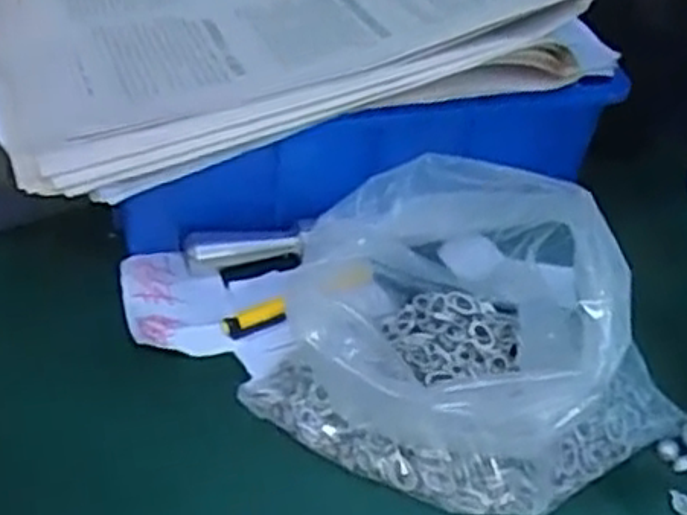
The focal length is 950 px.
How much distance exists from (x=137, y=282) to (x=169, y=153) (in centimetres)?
9.4

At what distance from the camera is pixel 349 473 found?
41.4 centimetres

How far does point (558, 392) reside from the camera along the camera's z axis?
0.357 metres

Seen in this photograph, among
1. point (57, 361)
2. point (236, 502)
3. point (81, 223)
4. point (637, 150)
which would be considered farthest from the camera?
point (637, 150)

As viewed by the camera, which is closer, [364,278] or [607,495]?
[607,495]

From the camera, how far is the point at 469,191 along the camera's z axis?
44.2cm

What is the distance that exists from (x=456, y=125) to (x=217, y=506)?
22.7cm

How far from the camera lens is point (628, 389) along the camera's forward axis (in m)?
0.441

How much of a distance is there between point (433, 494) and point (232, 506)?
87mm

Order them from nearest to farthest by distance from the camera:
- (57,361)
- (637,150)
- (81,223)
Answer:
(57,361) → (81,223) → (637,150)

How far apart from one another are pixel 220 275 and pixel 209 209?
1.40 inches

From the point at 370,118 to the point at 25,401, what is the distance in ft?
0.710

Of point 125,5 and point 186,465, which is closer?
point 186,465

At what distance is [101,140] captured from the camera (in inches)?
16.32

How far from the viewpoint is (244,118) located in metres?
0.427

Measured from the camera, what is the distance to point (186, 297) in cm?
48.5

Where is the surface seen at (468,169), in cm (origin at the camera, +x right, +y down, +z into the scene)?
(5.7, -4.0, 43.3)

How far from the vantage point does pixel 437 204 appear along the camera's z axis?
0.453 metres

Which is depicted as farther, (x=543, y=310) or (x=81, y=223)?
(x=81, y=223)

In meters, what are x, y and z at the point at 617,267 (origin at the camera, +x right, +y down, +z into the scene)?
(0.112, 0.004, 0.388)

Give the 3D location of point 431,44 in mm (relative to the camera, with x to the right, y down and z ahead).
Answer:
(42, -100, 449)

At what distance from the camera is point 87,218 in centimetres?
52.2

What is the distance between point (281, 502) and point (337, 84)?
0.189 meters
